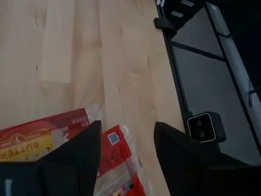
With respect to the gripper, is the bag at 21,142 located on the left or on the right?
left
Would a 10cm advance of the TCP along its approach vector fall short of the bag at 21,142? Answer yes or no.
No.
